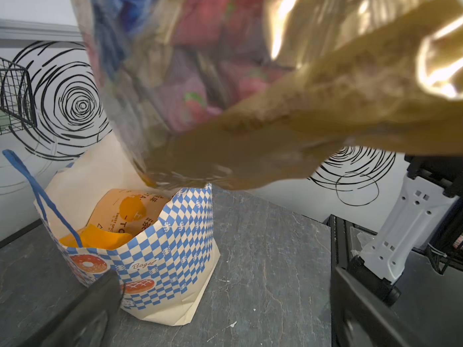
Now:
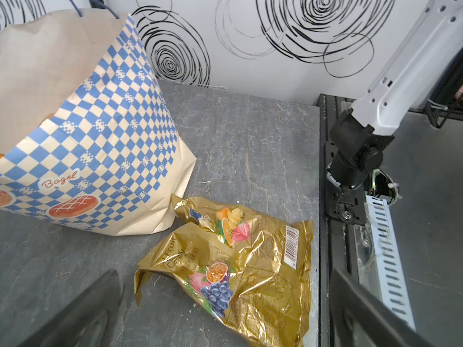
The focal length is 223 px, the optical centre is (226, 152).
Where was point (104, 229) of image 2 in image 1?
[139, 311]
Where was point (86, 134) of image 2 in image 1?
[173, 233]
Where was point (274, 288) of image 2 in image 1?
out of view
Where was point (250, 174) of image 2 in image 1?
[266, 283]
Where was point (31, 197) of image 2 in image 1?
[119, 272]
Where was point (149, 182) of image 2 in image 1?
[191, 276]
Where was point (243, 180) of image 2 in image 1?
[260, 287]
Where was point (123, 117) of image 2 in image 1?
[193, 219]
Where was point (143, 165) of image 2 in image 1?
[193, 260]
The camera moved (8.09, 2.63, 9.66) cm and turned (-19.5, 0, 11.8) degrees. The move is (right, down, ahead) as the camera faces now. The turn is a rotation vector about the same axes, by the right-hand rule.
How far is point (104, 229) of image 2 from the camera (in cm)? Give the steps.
Match in image 1: (139, 311)
Lens distortion: small, but non-square pixels can throw off triangulation
Estimated depth ≈ 33.9 cm
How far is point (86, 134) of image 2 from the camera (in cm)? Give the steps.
Match in image 1: (173, 233)
Lens distortion: small, but non-square pixels can throw off triangulation
Estimated depth ≈ 23.0 cm
